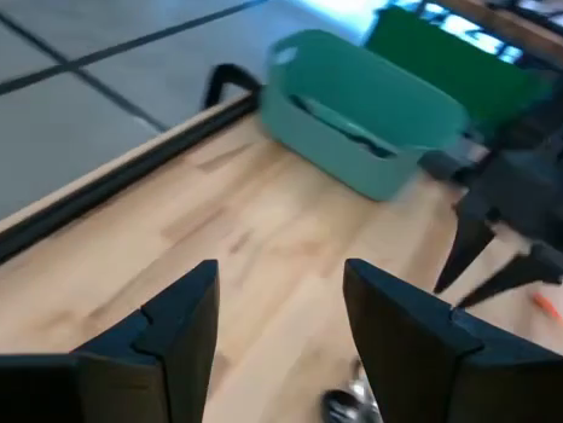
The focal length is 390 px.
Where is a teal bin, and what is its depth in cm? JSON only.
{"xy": [352, 110], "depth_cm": 66.7}
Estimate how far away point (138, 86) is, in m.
2.038
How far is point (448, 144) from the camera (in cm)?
49.2
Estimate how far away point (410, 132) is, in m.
0.632
